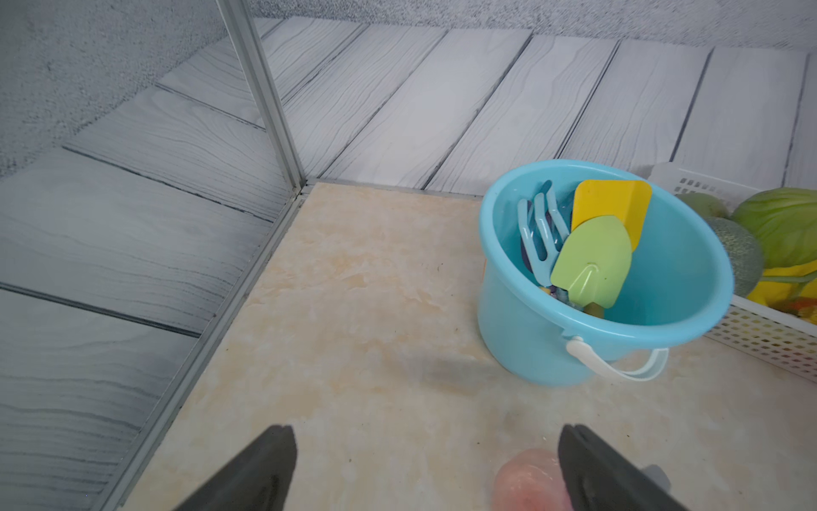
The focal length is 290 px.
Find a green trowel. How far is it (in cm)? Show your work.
Location: (591, 268)
Endpoints: (563, 246), (627, 274)
Size in pixels = sqrt((627 - 563)^2 + (274 - 246)^2) = 70 px
Real size: about 7.0 cm
Depth = focal length * real size / size in pixels = 290 * 7.0 / 70 = 29.0 cm
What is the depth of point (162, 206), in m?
0.35
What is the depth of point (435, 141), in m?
0.53
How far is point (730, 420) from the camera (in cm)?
33.1
